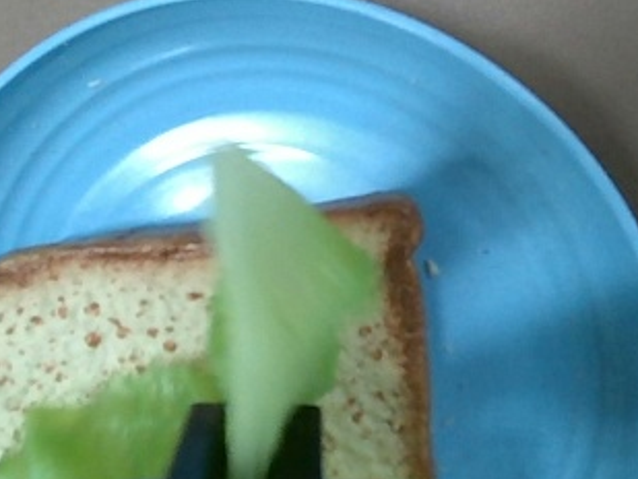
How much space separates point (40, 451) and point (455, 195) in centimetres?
10.8

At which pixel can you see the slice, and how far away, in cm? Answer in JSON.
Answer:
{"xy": [17, 358], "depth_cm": 19.4}

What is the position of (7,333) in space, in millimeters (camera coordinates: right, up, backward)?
(-75, -22, -194)

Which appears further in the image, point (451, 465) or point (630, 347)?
point (451, 465)

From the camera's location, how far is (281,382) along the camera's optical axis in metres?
0.15

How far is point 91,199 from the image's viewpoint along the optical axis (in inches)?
8.45

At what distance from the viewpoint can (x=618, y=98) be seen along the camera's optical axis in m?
0.19

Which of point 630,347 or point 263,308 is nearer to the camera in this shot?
point 263,308

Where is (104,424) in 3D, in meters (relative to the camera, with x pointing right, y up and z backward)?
(-0.044, -0.037, -0.165)

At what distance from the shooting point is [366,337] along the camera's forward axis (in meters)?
0.18

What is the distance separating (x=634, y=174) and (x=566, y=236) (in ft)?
0.08

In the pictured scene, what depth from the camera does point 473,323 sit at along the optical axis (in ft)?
0.66

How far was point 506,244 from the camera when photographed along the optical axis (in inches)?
7.69

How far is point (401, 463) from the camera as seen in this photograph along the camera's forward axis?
0.19 metres

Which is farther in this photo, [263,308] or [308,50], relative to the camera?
[308,50]

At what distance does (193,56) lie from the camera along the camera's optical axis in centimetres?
19.3

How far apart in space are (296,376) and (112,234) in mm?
87

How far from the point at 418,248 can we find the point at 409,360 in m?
0.03

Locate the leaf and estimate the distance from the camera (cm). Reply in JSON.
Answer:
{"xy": [265, 306], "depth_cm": 15.3}
